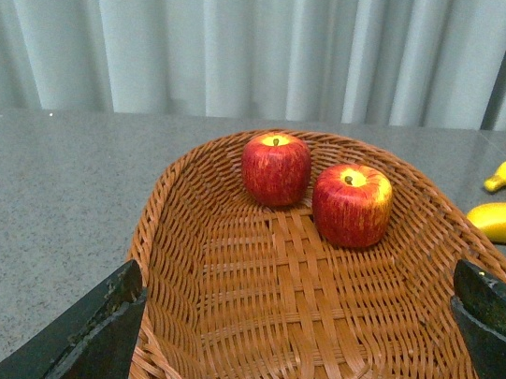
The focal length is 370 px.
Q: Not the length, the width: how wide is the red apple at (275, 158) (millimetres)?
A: 66 mm
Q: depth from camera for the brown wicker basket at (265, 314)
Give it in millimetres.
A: 264 mm
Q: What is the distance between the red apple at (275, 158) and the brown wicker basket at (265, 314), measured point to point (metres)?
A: 0.139 m
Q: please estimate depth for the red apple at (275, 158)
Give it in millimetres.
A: 339 mm
